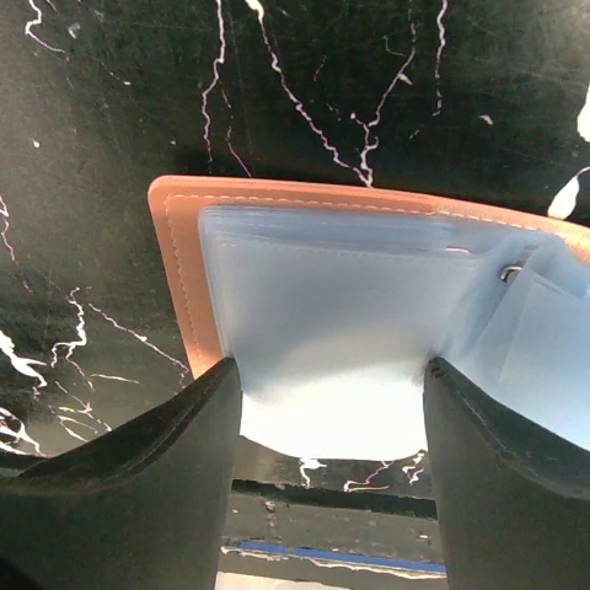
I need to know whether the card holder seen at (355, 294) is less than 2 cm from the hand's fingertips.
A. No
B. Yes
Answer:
A. No
